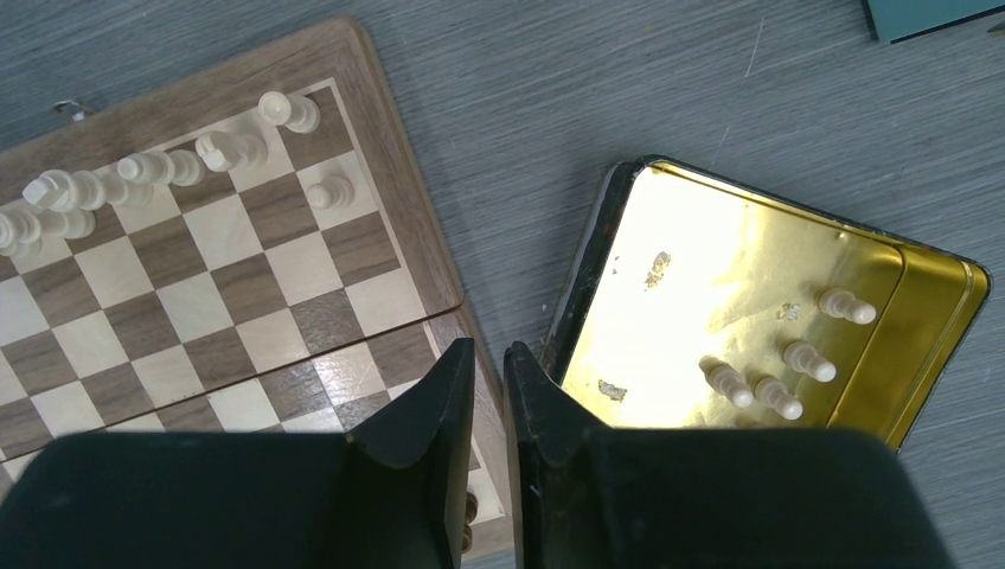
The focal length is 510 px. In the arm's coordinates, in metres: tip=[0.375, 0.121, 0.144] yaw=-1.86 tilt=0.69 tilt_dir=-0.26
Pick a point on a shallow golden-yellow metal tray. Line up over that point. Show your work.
Shallow golden-yellow metal tray: pixel (710, 261)
Where the gripper would land: (496, 279)
Offset right in the picture ~ 0.114 m
Offset up in the picture ~ 0.011 m
Picture right, in the arm's axes = (cos(yaw), sin(yaw)) = (cos(-1.86), sin(-1.86)) = (-0.285, -0.958)
Picture up, in the arm's axes = (-sin(yaw), cos(yaw)) = (0.958, -0.285)
Move = offset right * picture right + offset up * picture up = 0.114 * (-0.285, -0.958) + 0.011 * (0.958, -0.285) = (-0.022, -0.112) m
Goal = tip + move = (0.375, 0.121) + (-0.022, -0.112) = (0.353, 0.009) m
Length of the move = sqrt((-0.022)**2 + (-0.112)**2) = 0.114 m
Already lined up (within 0.02 m)? 0.114 >= 0.02, so no
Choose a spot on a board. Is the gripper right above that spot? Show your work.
Board: pixel (238, 313)
Where the gripper would land: (496, 279)
Offset right in the picture ~ -0.130 m
Offset up in the picture ~ -0.014 m
Picture right, in the arm's axes = (cos(yaw), sin(yaw)) = (cos(-1.86), sin(-1.86)) = (-0.285, -0.958)
Picture up, in the arm's axes = (-sin(yaw), cos(yaw)) = (0.958, -0.285)
Move = offset right * picture right + offset up * picture up = -0.130 * (-0.285, -0.958) + (-0.014) * (0.958, -0.285) = (0.024, 0.129) m
Goal = tip + move = (0.375, 0.121) + (0.024, 0.129) = (0.399, 0.250) m
Length of the move = sqrt(0.024**2 + 0.129**2) = 0.131 m
Lined up (within 0.02 m)? 0.131 >= 0.02, so no
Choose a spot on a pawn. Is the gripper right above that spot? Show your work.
Pawn: pixel (287, 112)
Where the gripper would land: (496, 279)
Offset right in the picture ~ -0.084 m
Offset up in the picture ~ 0.078 m
Picture right, in the arm's axes = (cos(yaw), sin(yaw)) = (cos(-1.86), sin(-1.86)) = (-0.285, -0.958)
Picture up, in the arm's axes = (-sin(yaw), cos(yaw)) = (0.958, -0.285)
Move = offset right * picture right + offset up * picture up = -0.084 * (-0.285, -0.958) + 0.078 * (0.958, -0.285) = (0.099, 0.058) m
Goal = tip + move = (0.375, 0.121) + (0.099, 0.058) = (0.474, 0.179) m
Length of the move = sqrt(0.099**2 + 0.058**2) = 0.115 m
Lined up (within 0.02 m)? 0.115 >= 0.02, so no
